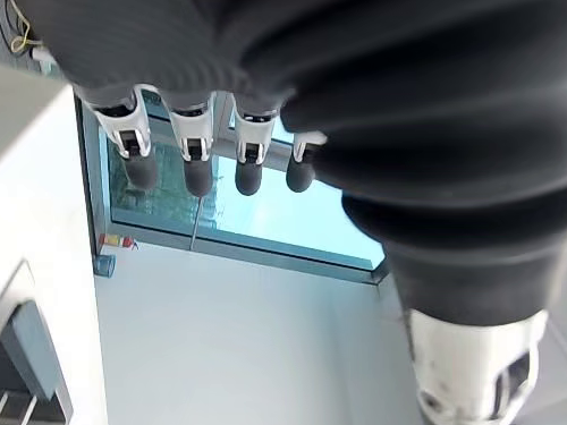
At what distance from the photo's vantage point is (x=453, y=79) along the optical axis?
0.056 m

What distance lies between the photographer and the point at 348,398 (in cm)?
163.6

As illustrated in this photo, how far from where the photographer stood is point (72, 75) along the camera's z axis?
9.3 centimetres

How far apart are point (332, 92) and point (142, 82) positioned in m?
0.055

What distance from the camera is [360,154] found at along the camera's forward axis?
0.218 ft

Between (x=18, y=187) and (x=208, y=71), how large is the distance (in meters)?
0.144

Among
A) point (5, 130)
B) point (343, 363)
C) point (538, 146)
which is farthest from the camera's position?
point (343, 363)

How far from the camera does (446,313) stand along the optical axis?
7.8 centimetres

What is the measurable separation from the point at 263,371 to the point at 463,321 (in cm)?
178.3

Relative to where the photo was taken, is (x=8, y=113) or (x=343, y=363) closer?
(x=8, y=113)

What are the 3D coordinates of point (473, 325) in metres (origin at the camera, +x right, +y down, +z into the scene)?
(0.043, 0.026, 0.077)

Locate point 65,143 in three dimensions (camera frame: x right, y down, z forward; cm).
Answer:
(-13.0, -4.1, 20.5)

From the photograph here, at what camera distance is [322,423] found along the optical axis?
1555 mm

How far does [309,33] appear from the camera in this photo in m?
0.062

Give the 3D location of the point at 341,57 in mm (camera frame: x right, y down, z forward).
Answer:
(10, -28, 63)

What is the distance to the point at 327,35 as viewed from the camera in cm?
6.1

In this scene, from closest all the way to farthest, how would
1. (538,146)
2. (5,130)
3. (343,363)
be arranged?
(538,146), (5,130), (343,363)

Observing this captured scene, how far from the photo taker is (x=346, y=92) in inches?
2.42

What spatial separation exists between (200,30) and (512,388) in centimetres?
12.7

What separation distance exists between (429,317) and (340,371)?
183.1 centimetres

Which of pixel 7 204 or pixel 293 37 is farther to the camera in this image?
pixel 7 204

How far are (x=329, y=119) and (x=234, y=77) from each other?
0.094 feet

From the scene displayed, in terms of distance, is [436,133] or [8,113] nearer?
[436,133]
